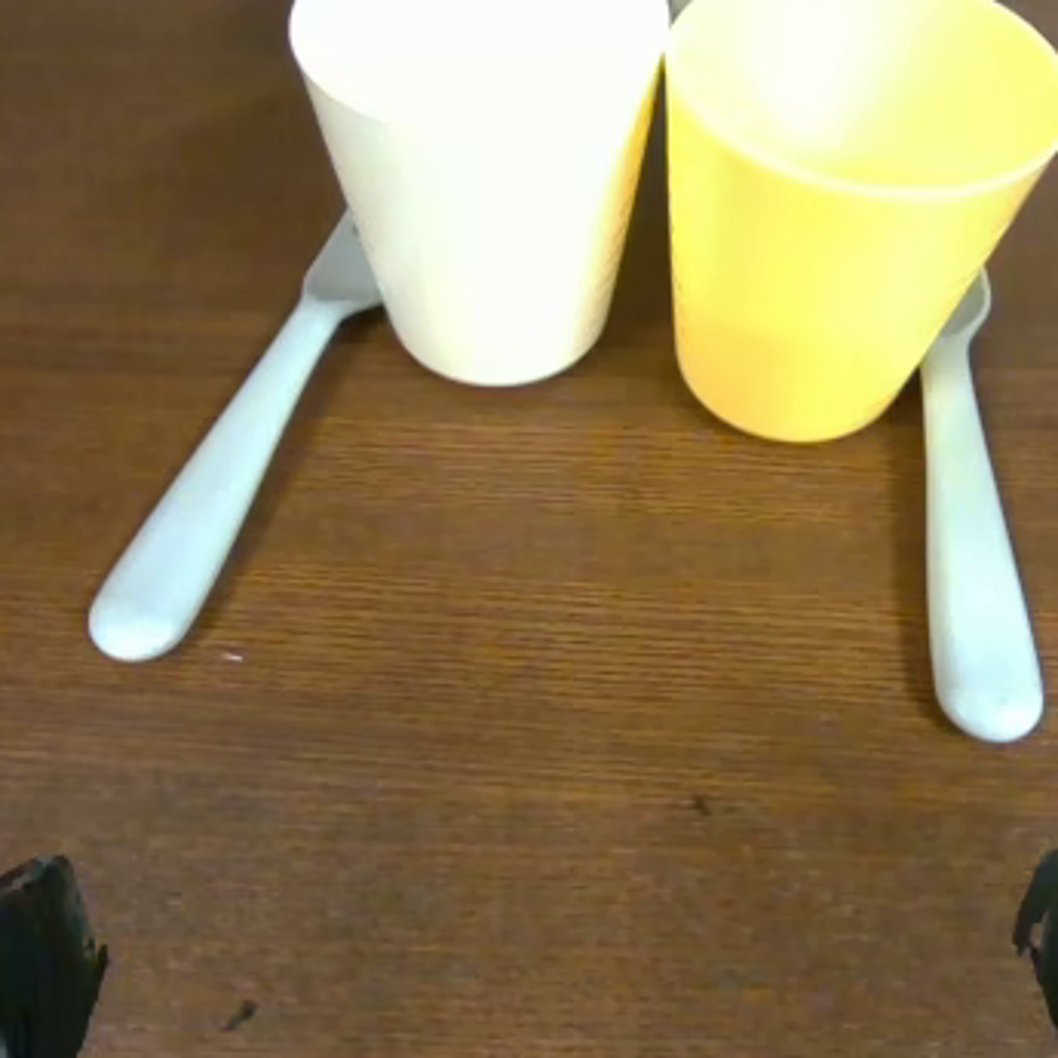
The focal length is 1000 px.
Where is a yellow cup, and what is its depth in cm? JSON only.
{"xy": [869, 111], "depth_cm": 22.4}
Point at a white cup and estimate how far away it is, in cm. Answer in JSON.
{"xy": [473, 142], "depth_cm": 18.3}
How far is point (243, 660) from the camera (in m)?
0.214
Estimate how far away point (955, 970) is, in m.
0.181
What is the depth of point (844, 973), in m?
0.181
